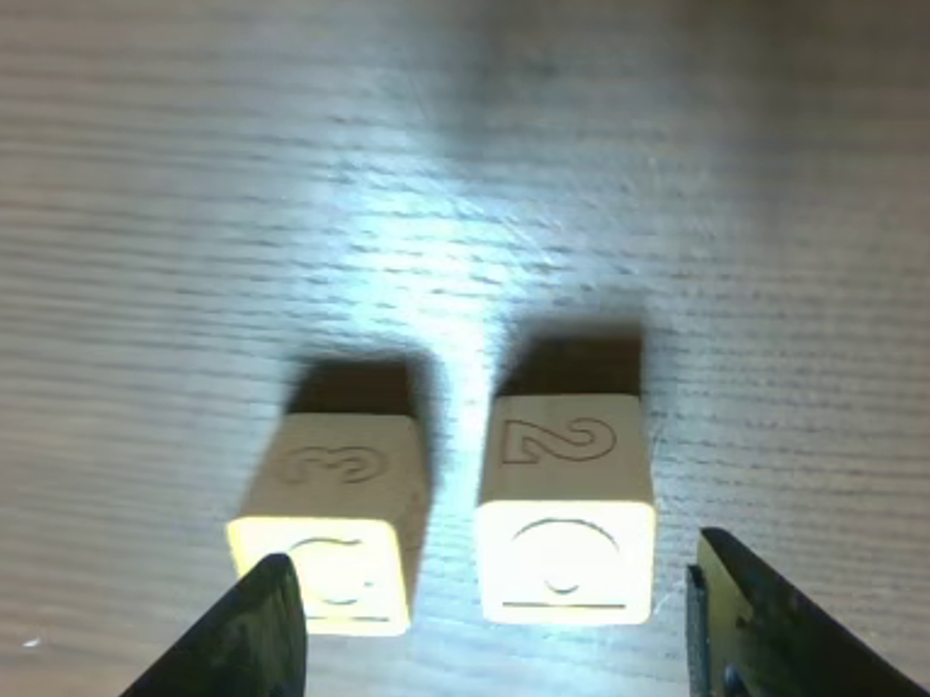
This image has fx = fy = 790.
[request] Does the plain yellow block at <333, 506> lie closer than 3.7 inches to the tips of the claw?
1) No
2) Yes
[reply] 2
